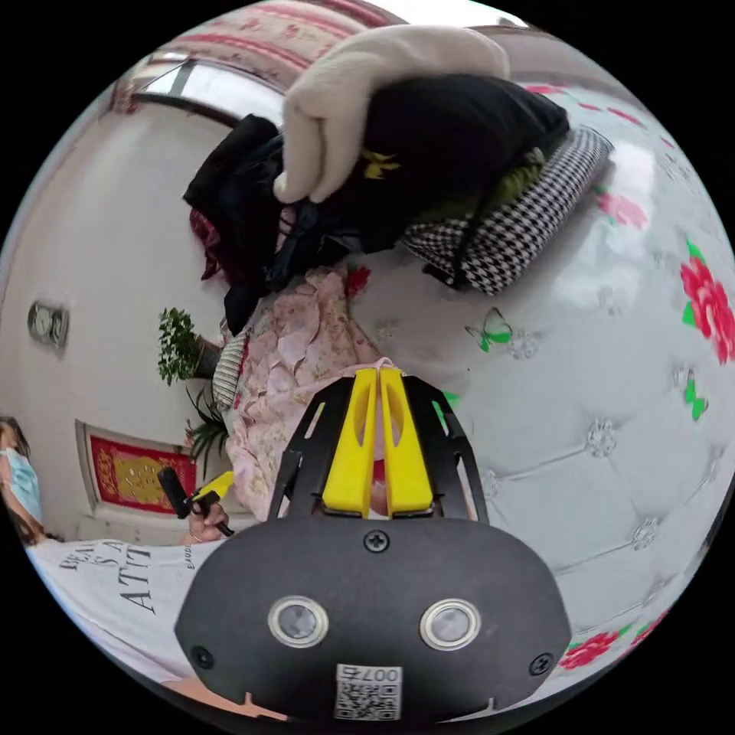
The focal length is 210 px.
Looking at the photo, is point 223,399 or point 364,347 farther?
point 223,399

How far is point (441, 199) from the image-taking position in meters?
0.207

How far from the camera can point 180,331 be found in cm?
88.8

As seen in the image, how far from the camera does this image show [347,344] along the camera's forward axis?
38.8 centimetres

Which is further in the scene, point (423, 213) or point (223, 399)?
point (223, 399)

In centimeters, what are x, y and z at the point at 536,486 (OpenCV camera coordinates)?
(17.0, 11.3, 16.1)

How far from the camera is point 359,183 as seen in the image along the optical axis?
249 mm

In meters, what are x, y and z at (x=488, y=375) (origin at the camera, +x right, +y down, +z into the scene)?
(0.141, 0.001, 0.232)

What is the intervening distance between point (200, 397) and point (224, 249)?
1167mm

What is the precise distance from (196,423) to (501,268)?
6.091 ft

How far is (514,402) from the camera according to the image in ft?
0.665

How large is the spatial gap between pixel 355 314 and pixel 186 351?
44.80 inches

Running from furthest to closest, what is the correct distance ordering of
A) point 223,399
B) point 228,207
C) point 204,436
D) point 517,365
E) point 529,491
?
point 204,436 → point 223,399 → point 228,207 → point 517,365 → point 529,491

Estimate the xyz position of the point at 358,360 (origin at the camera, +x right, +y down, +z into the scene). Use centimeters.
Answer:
(-1.7, -2.5, 37.4)

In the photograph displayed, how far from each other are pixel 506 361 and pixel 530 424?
0.249 feet

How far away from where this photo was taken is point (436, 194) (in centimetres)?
20.2

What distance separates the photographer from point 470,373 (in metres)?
0.247

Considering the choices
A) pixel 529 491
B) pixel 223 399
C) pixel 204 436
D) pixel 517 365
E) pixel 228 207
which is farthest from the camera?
pixel 204 436

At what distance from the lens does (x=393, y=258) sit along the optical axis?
395 mm

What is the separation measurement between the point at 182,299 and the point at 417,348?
1683mm

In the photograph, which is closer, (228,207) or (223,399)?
(228,207)

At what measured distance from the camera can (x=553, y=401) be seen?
0.568 feet

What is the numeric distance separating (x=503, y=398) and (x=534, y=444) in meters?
0.061
